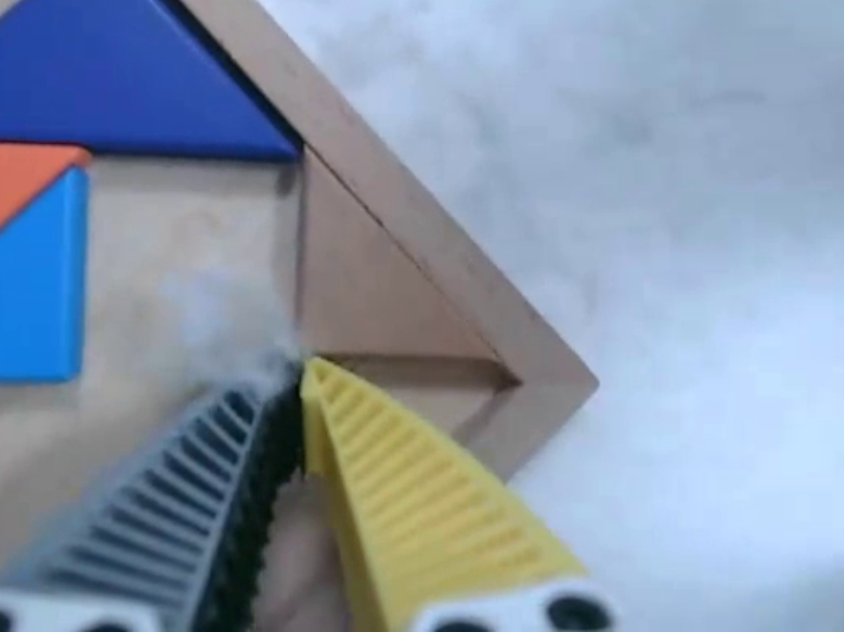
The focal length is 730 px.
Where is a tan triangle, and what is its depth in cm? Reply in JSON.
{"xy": [370, 303], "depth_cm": 12.3}
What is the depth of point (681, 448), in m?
0.133
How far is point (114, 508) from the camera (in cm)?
8.9
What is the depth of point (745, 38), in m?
0.138
